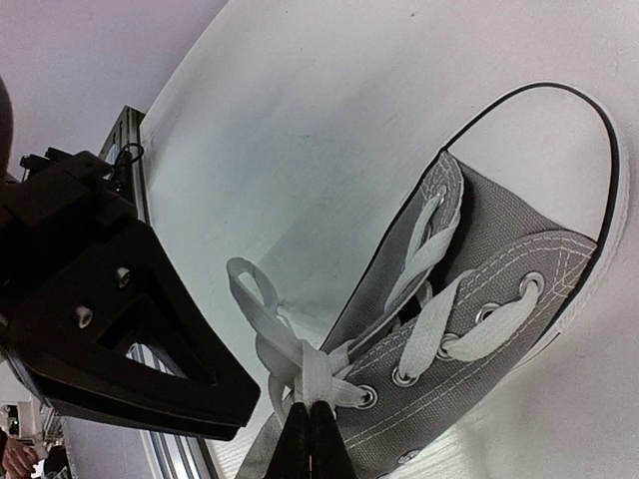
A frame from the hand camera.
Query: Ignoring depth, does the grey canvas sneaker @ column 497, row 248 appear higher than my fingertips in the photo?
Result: yes
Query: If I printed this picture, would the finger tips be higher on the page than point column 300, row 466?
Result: yes
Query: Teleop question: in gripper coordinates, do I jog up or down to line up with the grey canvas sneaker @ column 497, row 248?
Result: up
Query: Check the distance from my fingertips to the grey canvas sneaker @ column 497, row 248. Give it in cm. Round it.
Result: 8 centimeters
